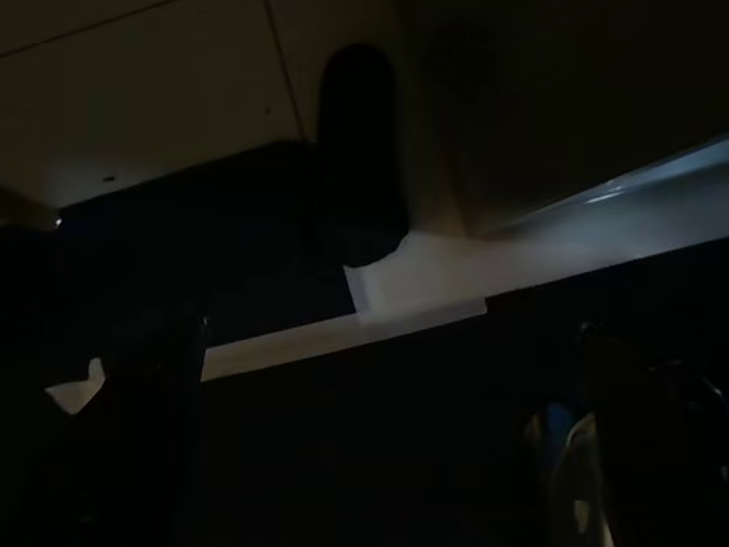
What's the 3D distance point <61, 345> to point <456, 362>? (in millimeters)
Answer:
386
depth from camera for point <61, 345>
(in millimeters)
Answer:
607
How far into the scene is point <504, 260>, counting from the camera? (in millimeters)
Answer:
600
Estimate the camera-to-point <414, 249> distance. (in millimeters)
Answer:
601
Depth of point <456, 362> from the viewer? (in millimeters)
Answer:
602
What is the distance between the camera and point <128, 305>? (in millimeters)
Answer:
605
